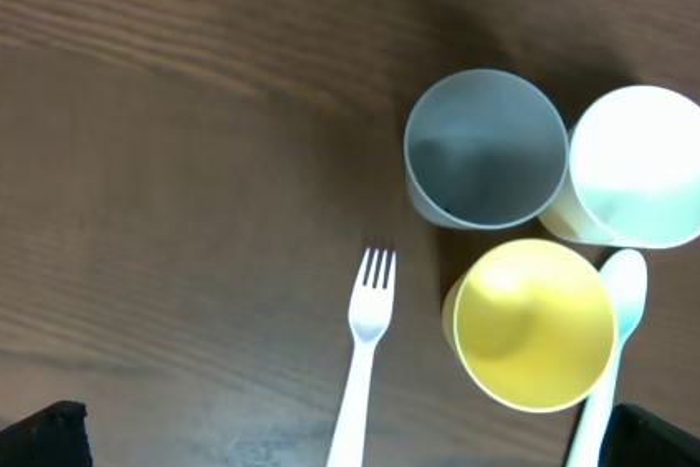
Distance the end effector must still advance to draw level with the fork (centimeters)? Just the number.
20.8
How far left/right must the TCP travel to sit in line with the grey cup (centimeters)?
8.9 to the right
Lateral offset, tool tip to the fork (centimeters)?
2.1 to the right
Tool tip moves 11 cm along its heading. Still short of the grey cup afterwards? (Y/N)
Y
